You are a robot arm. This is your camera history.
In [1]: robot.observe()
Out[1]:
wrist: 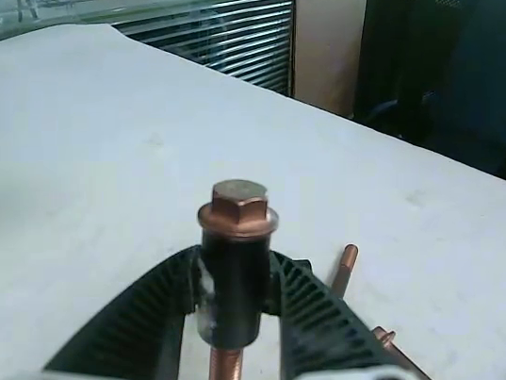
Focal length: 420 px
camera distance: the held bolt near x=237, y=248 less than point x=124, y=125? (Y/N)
Y
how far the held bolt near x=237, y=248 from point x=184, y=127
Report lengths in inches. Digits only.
14.1
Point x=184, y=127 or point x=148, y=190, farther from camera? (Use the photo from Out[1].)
point x=184, y=127
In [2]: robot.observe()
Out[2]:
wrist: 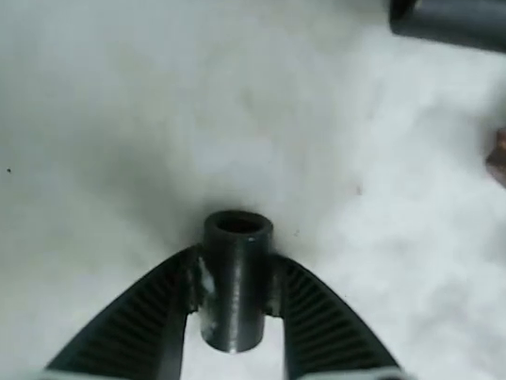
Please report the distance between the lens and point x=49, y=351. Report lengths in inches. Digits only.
5.0
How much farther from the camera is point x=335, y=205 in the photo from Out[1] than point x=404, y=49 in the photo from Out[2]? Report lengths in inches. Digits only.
10.2
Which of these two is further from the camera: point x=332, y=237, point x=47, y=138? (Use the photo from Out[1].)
point x=47, y=138
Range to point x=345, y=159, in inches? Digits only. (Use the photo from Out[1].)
16.3
